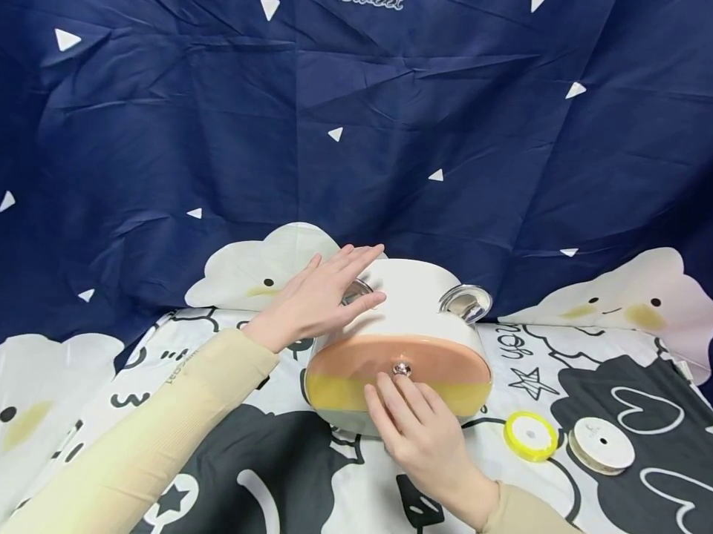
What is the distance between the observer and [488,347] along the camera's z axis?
0.688m

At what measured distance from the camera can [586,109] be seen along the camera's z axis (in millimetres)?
470

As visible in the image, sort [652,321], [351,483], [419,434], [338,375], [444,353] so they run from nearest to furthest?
[419,434] → [444,353] → [338,375] → [351,483] → [652,321]

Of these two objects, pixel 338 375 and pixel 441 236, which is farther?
pixel 441 236

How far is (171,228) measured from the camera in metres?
0.632

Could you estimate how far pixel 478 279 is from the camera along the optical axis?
646 millimetres

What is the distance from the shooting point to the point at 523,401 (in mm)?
583

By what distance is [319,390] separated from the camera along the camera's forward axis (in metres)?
0.455

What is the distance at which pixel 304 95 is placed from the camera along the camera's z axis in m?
0.489

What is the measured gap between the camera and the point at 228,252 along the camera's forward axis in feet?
2.176

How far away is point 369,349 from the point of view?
392 mm

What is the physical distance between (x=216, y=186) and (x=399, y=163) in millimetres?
298

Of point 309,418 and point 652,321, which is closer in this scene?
point 309,418

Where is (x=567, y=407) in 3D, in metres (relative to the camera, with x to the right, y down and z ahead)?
(0.354, 0.261, 0.573)

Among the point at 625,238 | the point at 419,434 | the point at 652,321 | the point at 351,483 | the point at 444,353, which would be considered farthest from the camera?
the point at 652,321

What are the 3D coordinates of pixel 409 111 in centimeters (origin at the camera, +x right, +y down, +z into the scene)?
(7.4, -24.2, 49.0)

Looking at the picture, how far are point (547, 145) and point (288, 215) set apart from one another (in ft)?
1.386

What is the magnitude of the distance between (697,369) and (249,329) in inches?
29.62

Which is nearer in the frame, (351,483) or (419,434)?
(419,434)

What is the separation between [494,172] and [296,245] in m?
0.358

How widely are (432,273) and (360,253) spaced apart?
4.99 inches

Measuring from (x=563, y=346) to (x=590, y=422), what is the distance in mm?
199

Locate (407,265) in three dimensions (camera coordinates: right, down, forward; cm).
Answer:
(7.6, -0.3, 51.5)
